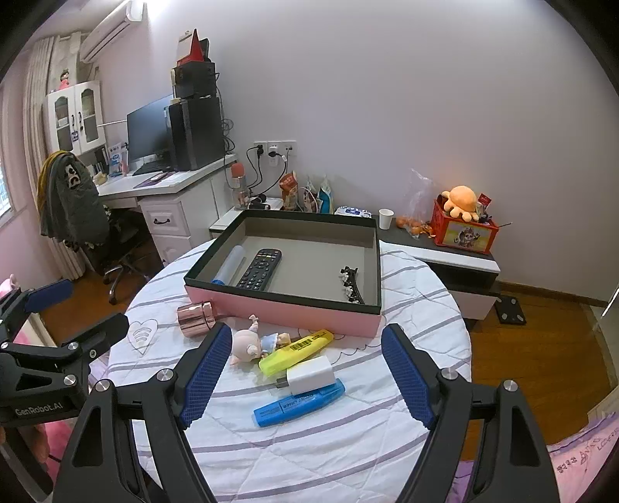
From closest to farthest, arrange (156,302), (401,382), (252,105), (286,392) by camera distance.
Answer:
(401,382) < (286,392) < (156,302) < (252,105)

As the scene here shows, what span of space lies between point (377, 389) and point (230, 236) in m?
0.36

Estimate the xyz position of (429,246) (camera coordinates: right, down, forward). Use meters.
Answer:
(0.585, -0.089, 1.016)

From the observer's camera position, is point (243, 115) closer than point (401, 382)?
No

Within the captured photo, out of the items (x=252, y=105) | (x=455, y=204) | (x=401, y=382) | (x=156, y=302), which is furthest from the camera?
(x=252, y=105)

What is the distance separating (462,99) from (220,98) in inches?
50.99

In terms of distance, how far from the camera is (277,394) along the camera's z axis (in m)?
0.24

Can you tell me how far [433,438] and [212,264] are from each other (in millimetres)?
397

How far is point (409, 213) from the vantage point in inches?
42.44

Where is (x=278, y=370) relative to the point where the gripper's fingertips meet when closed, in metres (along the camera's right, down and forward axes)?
(-0.031, 0.080, 0.118)

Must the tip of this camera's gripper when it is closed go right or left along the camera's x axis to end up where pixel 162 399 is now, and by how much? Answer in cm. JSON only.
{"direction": "left", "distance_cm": 4.8}

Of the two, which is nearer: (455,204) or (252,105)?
(455,204)

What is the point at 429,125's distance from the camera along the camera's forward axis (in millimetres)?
894

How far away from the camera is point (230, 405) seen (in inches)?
8.94

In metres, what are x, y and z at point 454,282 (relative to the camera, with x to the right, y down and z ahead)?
(0.707, 0.080, 0.971)

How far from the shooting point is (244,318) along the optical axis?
1.092ft

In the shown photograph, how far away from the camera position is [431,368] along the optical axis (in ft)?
0.25

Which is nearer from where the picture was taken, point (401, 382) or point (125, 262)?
point (401, 382)

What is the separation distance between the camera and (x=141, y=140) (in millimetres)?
1142

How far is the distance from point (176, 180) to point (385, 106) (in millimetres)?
1024

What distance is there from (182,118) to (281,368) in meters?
1.15

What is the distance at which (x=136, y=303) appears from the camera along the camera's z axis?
34.8 cm

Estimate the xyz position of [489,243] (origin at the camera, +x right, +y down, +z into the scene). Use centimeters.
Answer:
(91.2, -10.5, 91.8)

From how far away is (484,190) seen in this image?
97.0 cm

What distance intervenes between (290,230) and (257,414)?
0.36 metres

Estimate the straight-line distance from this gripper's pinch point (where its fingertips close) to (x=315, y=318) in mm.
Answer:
172

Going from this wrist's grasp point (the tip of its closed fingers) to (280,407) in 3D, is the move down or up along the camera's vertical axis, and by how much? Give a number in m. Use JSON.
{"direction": "down", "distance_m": 0.113}
